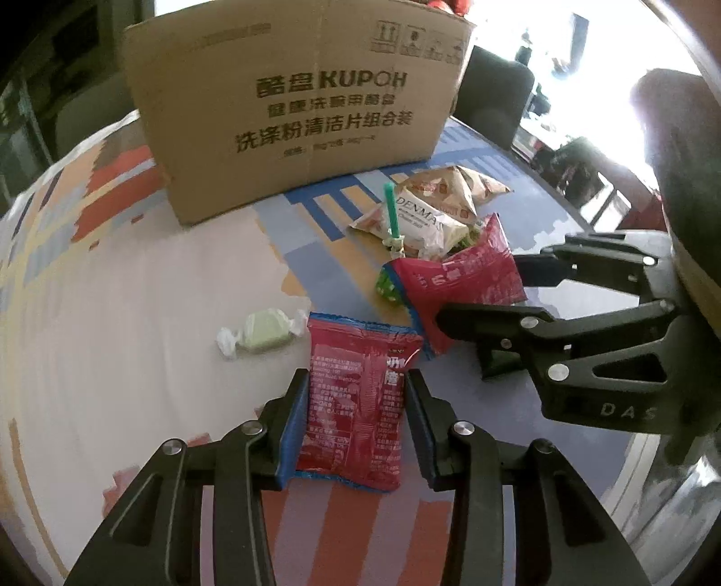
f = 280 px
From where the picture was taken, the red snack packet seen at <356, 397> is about 11 cm away.
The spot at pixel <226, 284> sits 15 cm from the camera.
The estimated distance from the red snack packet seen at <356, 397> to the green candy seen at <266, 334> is 6 cm.
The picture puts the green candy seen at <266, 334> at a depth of 13 cm.
